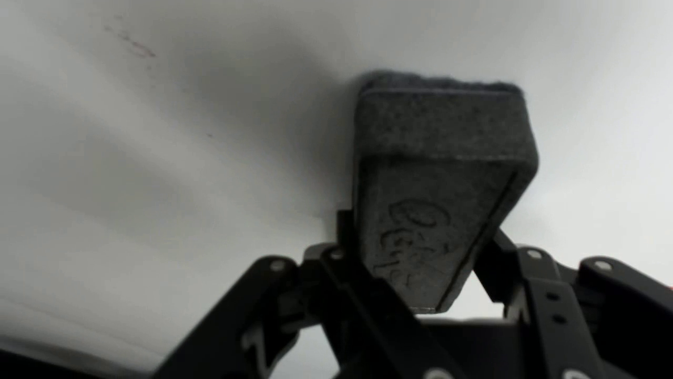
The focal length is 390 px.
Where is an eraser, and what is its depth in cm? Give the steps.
Location: (447, 126)
Opposite edges: (353, 191), (521, 196)
Apparent size = √((521 − 353)² + (196 − 191)²) = 168 px
True size ≈ 4.7 cm
Depth = focal length × true size / apparent size = 390 × 4.7 / 168 = 10.9 cm
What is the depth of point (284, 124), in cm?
13.5
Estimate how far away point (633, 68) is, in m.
0.106
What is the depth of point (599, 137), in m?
0.126
